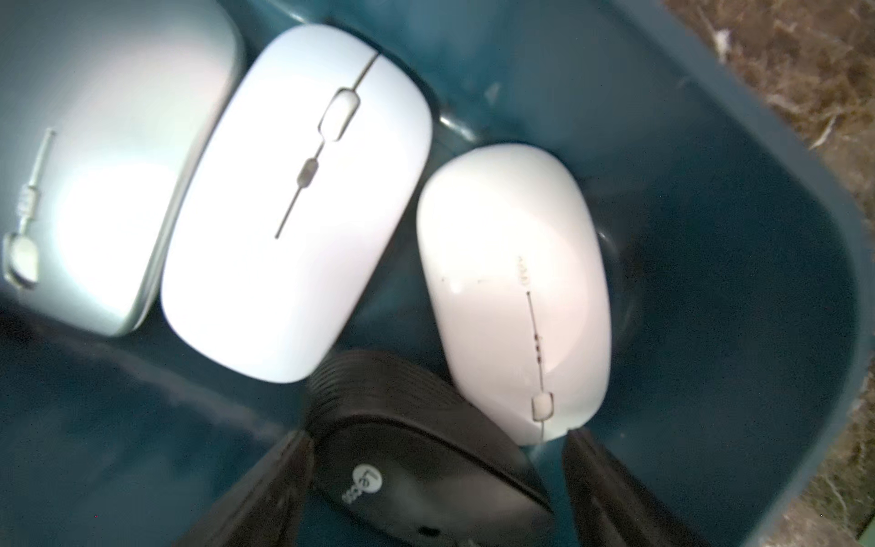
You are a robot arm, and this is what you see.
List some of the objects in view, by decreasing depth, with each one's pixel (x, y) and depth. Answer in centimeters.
blue plastic bin: [211, 406]; 11.9 cm
white computer mouse: [513, 266]; 9.5 cm
black computer mouse: [397, 447]; 8.9 cm
white computer mouse: [294, 200]; 8.9 cm

